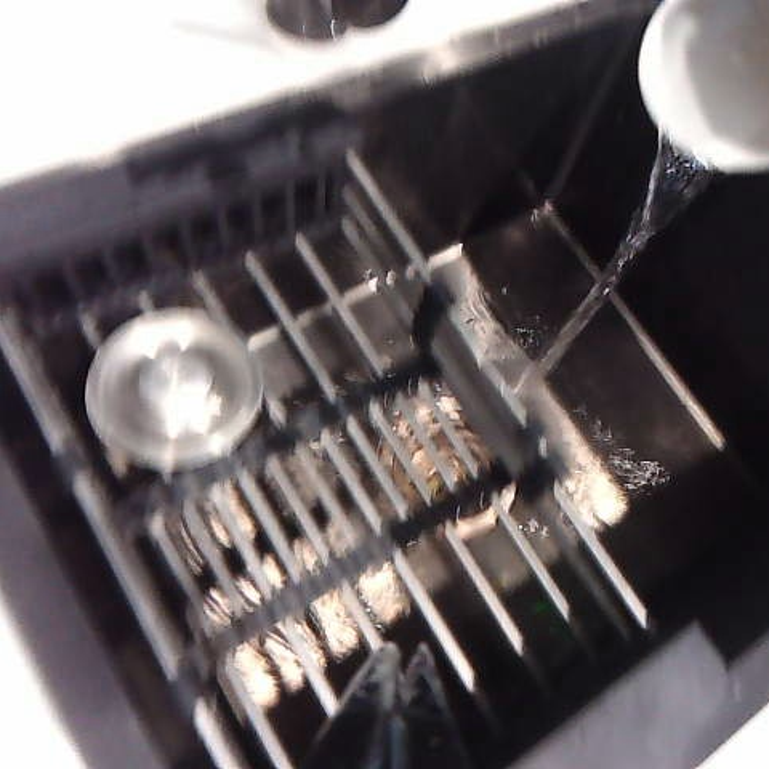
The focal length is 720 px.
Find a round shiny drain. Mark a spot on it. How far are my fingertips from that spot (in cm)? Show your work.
Where the fingertips would meet: pixel (402, 678), depth: about 9.5 cm
Round shiny drain: pixel (173, 390), depth: about 38.1 cm
Ahead = object depth - fingertip depth = 38.1 - 9.5 = 28.6 cm
Right of the fingertips: about -14.7 cm
Down from the fingertips: about -3.6 cm
Straight-line distance = sqrt(ahead^2 + right^2 + down^2) = sqrt(28.6^2 + (-14.7)^2 + (-3.6)^2) = 32.4 cm
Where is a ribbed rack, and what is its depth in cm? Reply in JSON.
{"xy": [382, 483], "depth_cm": 40.4}
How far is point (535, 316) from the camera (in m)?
0.625
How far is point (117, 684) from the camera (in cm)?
28.1
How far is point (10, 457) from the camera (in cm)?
30.5
